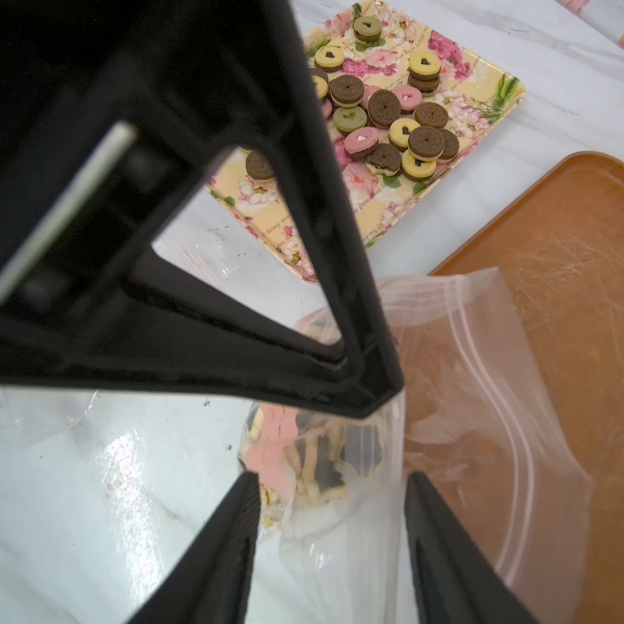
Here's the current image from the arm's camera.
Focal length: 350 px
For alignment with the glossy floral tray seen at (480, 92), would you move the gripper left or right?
Going by the photo, right.
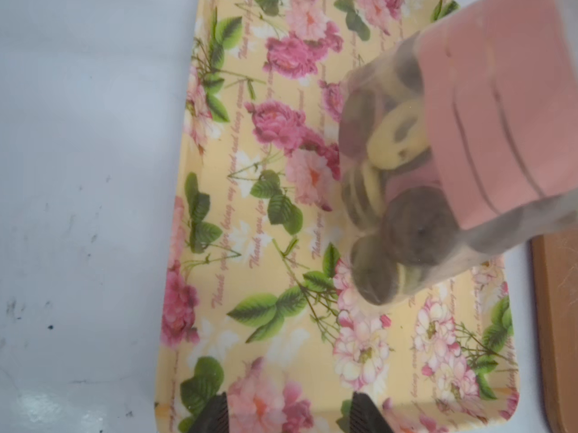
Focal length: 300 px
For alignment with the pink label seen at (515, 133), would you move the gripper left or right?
Going by the photo, right.
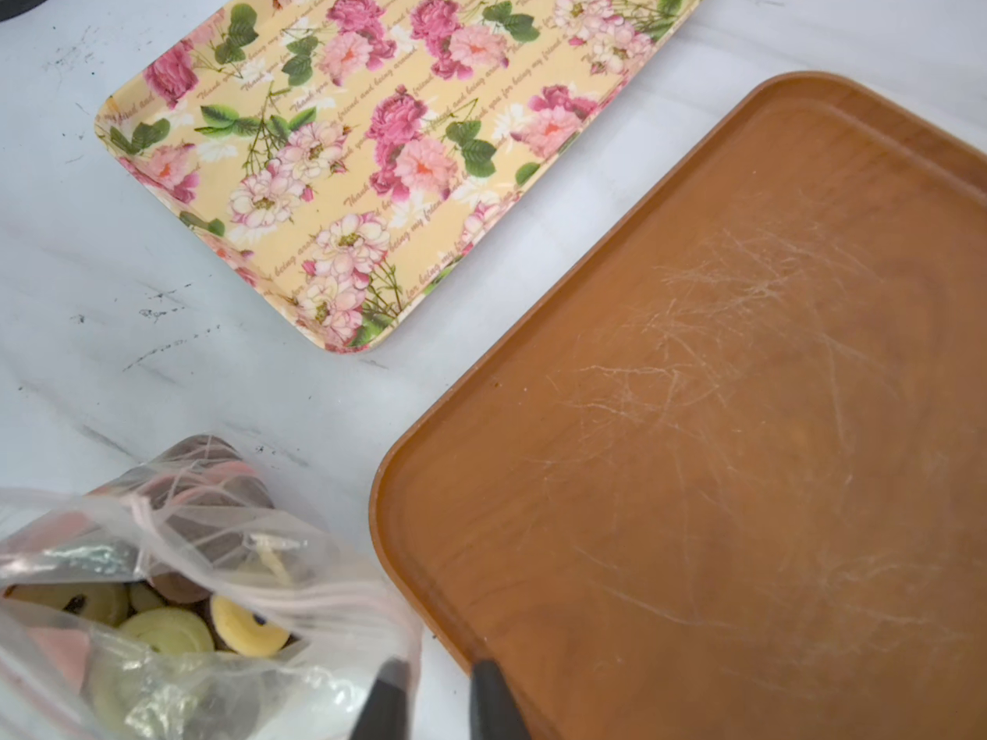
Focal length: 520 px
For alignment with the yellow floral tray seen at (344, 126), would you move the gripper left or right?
Going by the photo, left.
